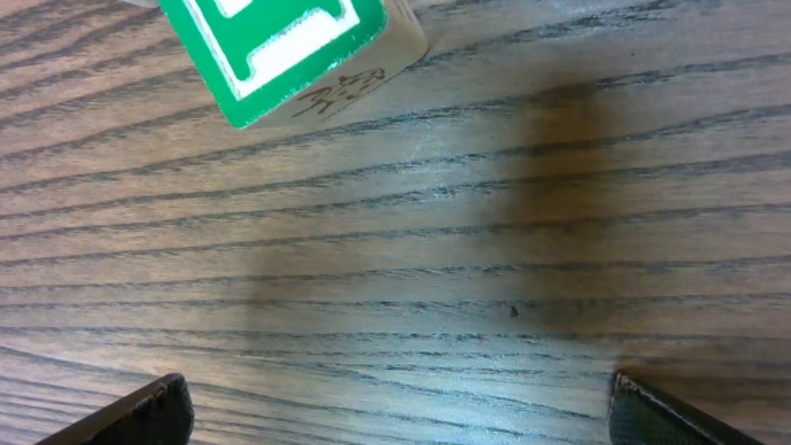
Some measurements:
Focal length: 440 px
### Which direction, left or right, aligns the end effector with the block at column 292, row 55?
Left

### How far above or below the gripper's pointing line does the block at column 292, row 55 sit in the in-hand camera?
6.9cm up

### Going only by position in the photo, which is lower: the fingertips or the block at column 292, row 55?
The fingertips

